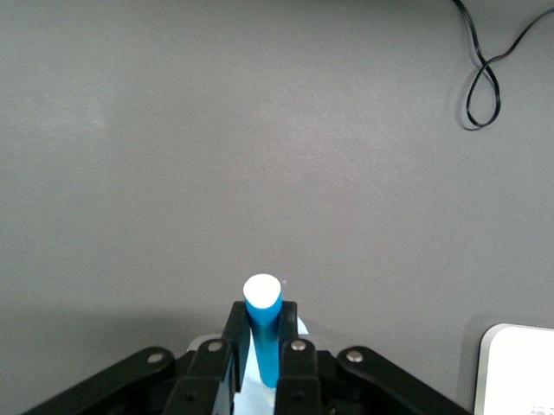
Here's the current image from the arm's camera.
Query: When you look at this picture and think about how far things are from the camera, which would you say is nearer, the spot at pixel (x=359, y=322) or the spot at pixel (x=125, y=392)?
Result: The spot at pixel (x=125, y=392)
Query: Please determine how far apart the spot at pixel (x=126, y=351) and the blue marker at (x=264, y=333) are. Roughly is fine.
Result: 251 mm
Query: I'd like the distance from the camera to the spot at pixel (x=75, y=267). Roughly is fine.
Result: 330 mm
